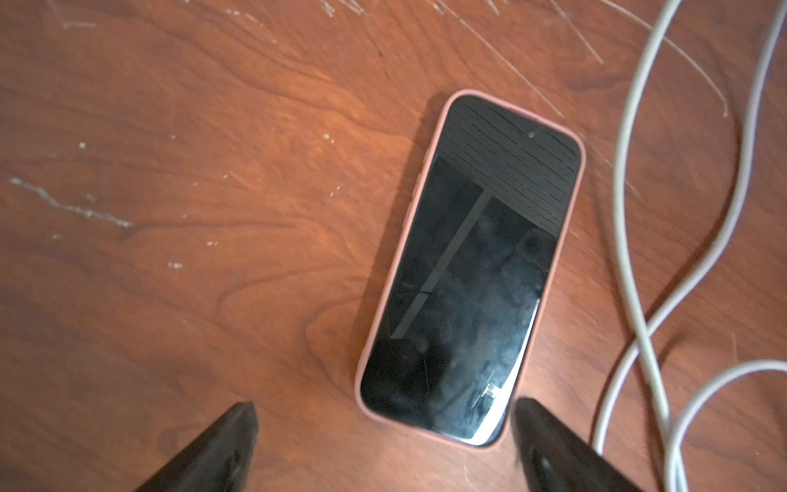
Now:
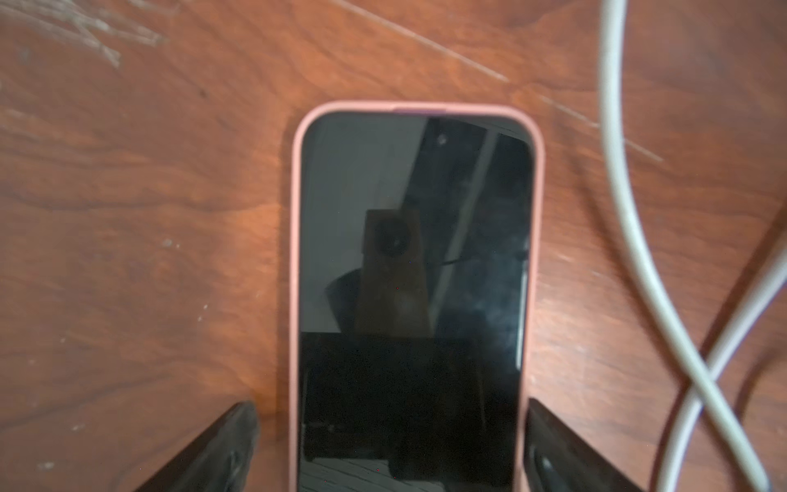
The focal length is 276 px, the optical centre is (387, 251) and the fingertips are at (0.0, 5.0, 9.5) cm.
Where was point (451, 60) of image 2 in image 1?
[535, 93]
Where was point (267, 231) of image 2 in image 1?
[396, 153]
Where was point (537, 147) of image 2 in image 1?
[582, 158]
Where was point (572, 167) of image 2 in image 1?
[590, 181]
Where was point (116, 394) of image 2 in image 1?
[251, 228]
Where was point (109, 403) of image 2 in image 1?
[243, 233]
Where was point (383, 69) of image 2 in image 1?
[494, 83]
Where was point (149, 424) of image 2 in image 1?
[268, 257]
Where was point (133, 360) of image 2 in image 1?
[274, 207]
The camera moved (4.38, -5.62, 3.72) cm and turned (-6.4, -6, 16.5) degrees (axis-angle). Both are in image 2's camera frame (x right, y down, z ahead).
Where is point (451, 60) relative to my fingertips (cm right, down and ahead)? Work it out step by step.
Same point in image 1: (535, 93)
Lens distortion: small
Without the rotation = (535, 93) rotated by (6.4, 6, -16.5) degrees = (524, -9)
Disparity in x = 524 - 451 = 73 px
Pixels from centre = 524 - 387 = 137 px
Depth = (focal length × move right - pixels from centre × move ahead) / disparity = (276 × 4.38 - 137 × 3.72) / 73 = (1208.88 - 509.64) / 73 = 699.24 / 73 = 9.6 cm
Right of the camera ≈ 2.2 cm
Down from the camera ≈ -6.3 cm
From the fingertips = (right, down, depth) - fingertips = (2.2, -6.3, 9.6) - (0.0, 5.0, 9.5) = (2.2, -11.3, 0.1) cm
Would the fingertips close on that exact spot? no
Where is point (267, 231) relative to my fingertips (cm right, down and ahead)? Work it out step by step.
Same point in image 1: (396, 153)
Lens distortion: small
Without the rotation = (396, 153) rotated by (6.4, 6, -16.5) degrees = (392, 114)
Disparity in x = 392 - 267 = 125 px
Pixels from centre = 392 - 387 = 5 px
Depth = (focal length × move right - pixels from centre × move ahead) / disparity = (276 × 4.38 - 5 × 3.72) / 125 = (1208.88 - 18.6) / 125 = 1190.28 / 125 = 9.5 cm
Right of the camera = (x - centre x) × depth / focal length = (267 - 387) × 9.5 / 276 = -4.1 cm
Down from the camera = (y - centre y) × depth / focal length = (231 - 251) × 9.5 / 276 = -0.7 cm
From the fingertips = (right, down, depth) - fingertips = (-4.1, -0.7, 9.5) - (0.0, 5.0, 9.5) = (-4.1, -5.7, 0.0) cm
Would the fingertips close on that exact spot? no
